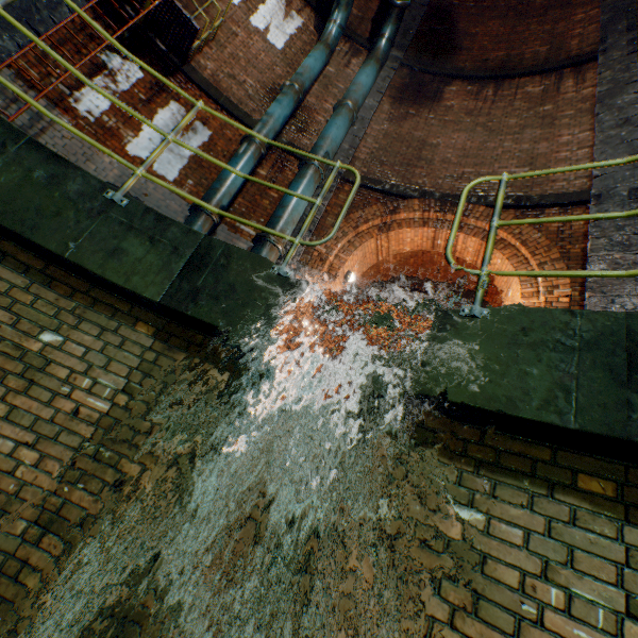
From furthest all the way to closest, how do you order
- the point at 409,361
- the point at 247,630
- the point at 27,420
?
the point at 409,361
the point at 27,420
the point at 247,630

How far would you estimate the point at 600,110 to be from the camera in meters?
7.00

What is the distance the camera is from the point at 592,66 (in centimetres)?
813

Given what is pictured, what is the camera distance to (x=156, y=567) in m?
2.14

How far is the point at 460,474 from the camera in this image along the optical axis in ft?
6.73

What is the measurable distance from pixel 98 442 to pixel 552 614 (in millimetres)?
2784

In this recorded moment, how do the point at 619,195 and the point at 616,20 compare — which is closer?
the point at 619,195

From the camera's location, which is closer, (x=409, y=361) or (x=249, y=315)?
(x=249, y=315)

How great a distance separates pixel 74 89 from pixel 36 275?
5.14 meters

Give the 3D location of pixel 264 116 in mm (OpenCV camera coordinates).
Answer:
(-1171, -4336, 7157)

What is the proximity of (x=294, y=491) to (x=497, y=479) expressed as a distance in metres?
1.23

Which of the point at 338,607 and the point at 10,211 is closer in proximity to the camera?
the point at 338,607

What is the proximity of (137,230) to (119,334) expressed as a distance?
0.84 metres

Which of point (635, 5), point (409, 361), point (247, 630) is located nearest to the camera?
point (247, 630)

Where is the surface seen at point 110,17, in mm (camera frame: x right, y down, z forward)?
(-3857, -5571, 6105)

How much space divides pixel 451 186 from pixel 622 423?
7.13m

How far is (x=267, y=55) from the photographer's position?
8257mm

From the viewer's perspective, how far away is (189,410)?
8.33 feet

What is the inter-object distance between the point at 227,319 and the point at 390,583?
189 centimetres

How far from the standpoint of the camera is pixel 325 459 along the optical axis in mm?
2324

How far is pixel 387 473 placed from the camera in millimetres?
2175

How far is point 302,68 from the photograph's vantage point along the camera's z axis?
7907 mm

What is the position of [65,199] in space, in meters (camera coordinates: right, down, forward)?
(-1.92, -0.91, 2.53)
